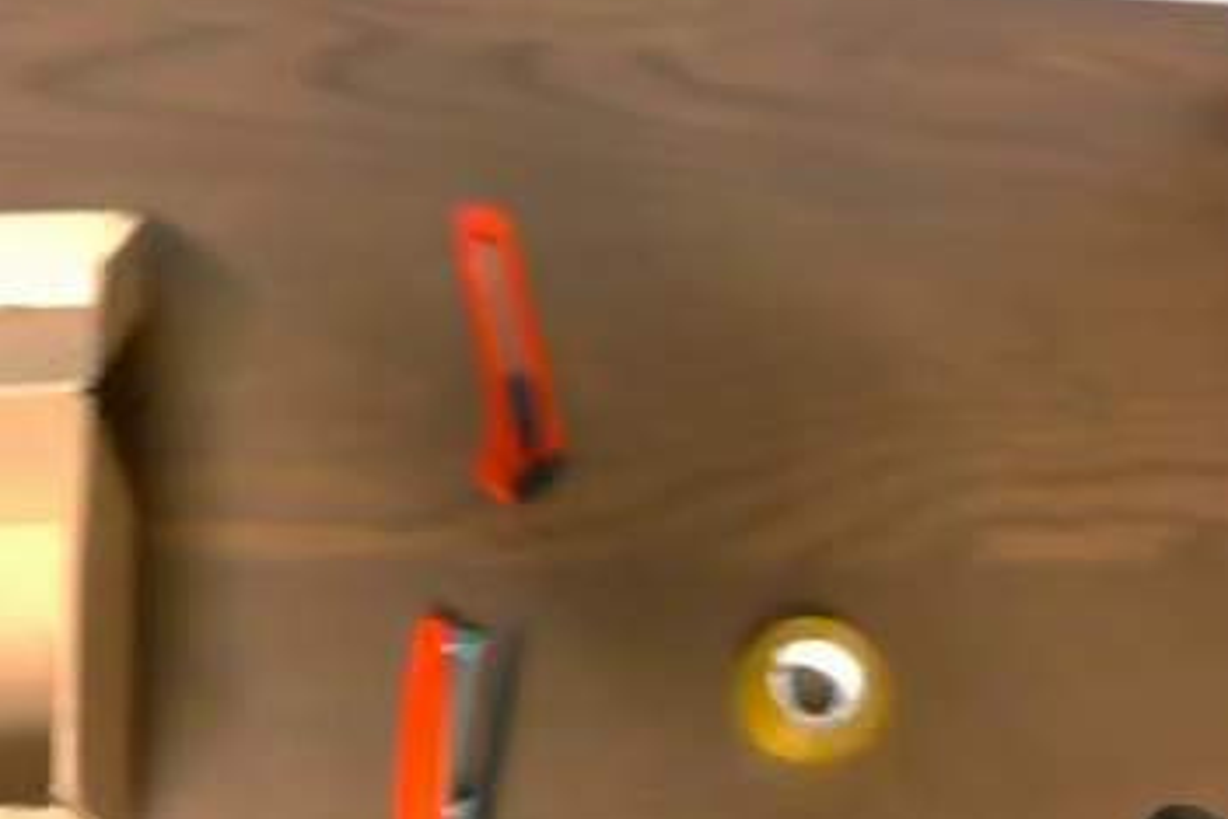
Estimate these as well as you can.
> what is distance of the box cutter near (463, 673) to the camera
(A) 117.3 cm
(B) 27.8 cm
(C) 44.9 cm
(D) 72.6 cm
C
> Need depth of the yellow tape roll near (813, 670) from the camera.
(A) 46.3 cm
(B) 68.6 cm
A
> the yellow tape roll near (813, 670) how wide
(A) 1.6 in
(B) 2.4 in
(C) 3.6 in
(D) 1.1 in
B
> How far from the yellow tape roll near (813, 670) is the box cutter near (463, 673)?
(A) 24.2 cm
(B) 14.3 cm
B
